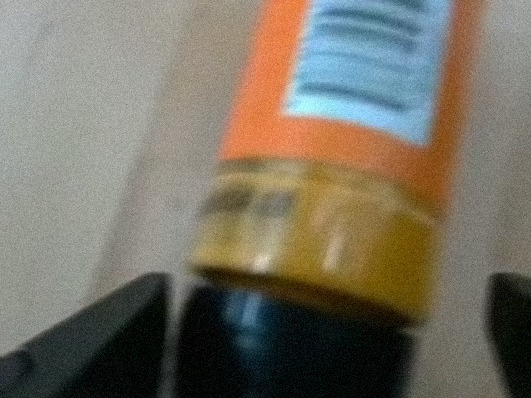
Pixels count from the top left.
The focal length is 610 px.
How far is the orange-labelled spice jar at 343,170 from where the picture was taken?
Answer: 9.7 cm
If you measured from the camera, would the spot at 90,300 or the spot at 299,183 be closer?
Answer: The spot at 299,183
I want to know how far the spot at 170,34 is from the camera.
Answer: 15.2 cm
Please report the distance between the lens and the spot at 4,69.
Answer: 14.5 cm
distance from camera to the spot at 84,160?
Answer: 14.3 cm
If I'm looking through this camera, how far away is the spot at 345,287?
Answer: 9.3 cm
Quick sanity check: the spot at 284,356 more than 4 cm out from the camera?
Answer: Yes
